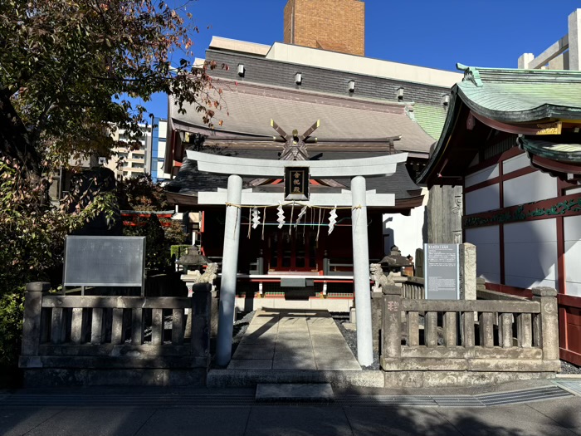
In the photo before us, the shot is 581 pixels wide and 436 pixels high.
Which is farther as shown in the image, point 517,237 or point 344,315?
point 344,315

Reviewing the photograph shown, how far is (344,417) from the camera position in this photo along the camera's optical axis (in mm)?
5199

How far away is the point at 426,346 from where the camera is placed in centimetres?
632

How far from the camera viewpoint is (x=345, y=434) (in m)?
4.70

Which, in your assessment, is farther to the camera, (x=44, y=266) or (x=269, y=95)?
(x=269, y=95)

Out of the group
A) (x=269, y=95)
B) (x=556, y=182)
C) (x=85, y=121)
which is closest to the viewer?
(x=556, y=182)

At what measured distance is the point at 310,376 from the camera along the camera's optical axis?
6375 mm

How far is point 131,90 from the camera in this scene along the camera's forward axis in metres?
9.36

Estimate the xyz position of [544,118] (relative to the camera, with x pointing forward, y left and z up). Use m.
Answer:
(5.98, -3.82, 1.50)

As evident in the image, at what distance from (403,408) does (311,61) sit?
79.9ft

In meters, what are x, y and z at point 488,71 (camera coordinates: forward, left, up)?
(9.50, -4.74, 3.52)

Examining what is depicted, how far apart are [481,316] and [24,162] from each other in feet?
29.2

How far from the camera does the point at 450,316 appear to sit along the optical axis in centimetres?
641

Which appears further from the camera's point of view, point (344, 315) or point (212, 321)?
point (344, 315)

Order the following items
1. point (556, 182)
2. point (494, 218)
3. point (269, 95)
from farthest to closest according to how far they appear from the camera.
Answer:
point (269, 95)
point (494, 218)
point (556, 182)

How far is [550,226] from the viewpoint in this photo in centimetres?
743

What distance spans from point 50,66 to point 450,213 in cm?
1233

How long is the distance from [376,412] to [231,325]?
2867mm

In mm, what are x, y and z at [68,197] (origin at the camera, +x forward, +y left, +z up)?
(7516, 4208, 393)

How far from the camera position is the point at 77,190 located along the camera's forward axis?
7.67 metres

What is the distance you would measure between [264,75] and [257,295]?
1206 cm

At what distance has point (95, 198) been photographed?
7316 mm

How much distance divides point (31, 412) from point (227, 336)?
291 centimetres
